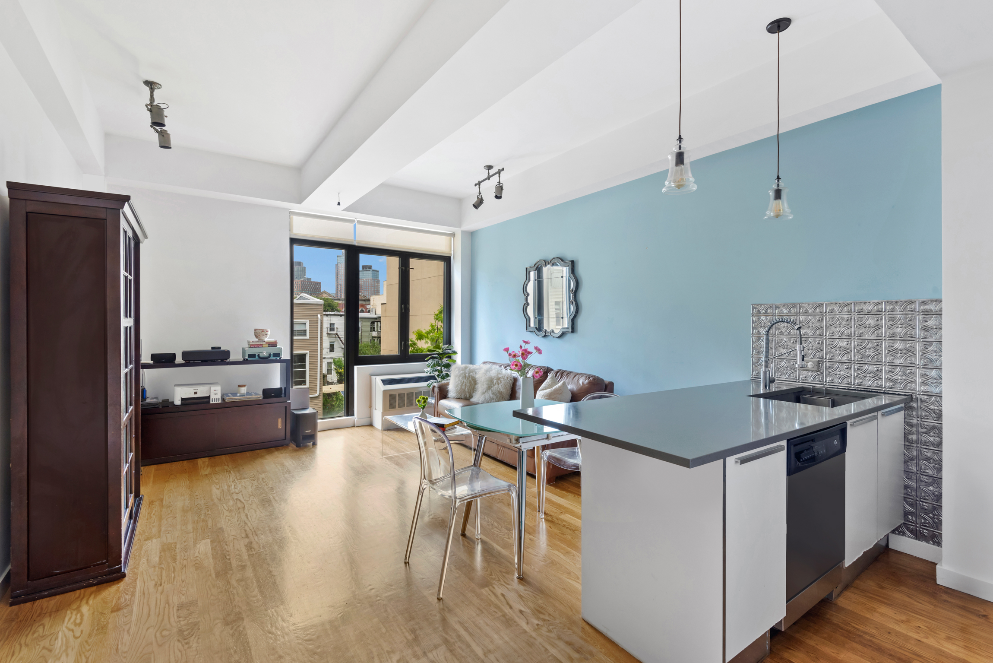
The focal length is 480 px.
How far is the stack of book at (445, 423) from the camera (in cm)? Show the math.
Edges: (427, 418), (459, 423)
True span ≈ 18.8 cm
Apparent span = sqrt((459 - 427)^2 + (423 - 418)^2) = 32 px
Distance from the camera = focal length * true span / apparent span = 480 * 18.8 / 32 = 282.0 cm
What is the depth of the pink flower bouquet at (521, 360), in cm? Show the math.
Edges: (503, 351), (542, 351)
True span ≈ 23.9 cm
Apparent span = 542 - 503 = 39 px
Distance from the camera = focal length * true span / apparent span = 480 * 23.9 / 39 = 294.2 cm
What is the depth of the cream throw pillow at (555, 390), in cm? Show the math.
Edges: (537, 391), (571, 396)
True span ≈ 28.6 cm
Apparent span = sqrt((571 - 537)^2 + (396 - 391)^2) = 34 px
Distance from the camera = focal length * true span / apparent span = 480 * 28.6 / 34 = 403.8 cm
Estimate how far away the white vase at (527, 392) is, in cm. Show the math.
Edges: (527, 376), (527, 408)
True span ≈ 19.6 cm
Apparent span = 408 - 376 = 32 px
Distance from the camera = focal length * true span / apparent span = 480 * 19.6 / 32 = 294.0 cm
